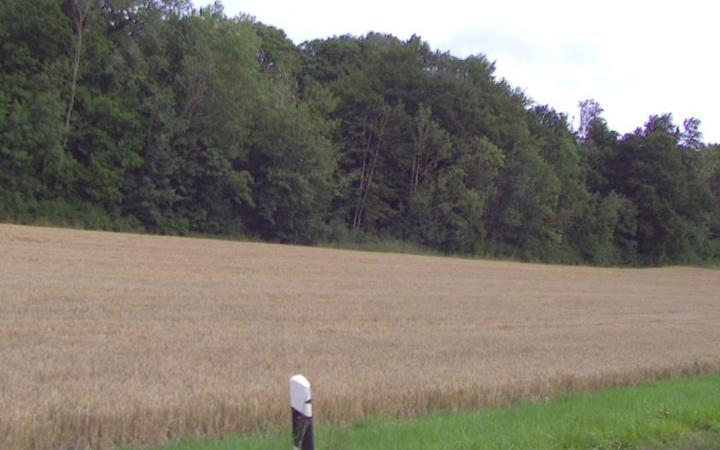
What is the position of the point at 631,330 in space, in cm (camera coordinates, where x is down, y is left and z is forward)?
(382, -996, 3255)

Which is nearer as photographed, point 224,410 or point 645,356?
point 224,410

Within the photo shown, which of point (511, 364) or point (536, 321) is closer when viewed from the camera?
point (511, 364)

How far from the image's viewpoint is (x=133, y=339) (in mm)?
16767

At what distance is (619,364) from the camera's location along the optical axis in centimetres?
2244

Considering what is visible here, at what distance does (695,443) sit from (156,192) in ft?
211

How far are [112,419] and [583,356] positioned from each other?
52.9ft

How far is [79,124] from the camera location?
68.0 meters

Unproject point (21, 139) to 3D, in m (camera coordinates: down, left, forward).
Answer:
(-6.18, 25.24, 60.70)

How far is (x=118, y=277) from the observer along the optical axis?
29.6m

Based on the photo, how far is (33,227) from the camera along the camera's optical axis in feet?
178

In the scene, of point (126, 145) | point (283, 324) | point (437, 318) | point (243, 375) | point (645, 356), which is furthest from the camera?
point (126, 145)

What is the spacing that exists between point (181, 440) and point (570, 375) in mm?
12043

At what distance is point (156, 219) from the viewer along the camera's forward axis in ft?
232

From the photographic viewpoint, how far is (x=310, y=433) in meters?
10.6

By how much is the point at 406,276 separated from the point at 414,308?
751 inches

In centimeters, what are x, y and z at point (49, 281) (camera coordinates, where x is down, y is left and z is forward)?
(164, 970, 2526)

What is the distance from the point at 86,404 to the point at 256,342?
26.5 feet

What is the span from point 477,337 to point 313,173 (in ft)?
185

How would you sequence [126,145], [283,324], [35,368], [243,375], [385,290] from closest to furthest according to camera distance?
[35,368], [243,375], [283,324], [385,290], [126,145]

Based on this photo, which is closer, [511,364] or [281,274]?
[511,364]

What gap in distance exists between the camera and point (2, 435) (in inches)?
376

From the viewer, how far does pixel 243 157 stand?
78125 mm
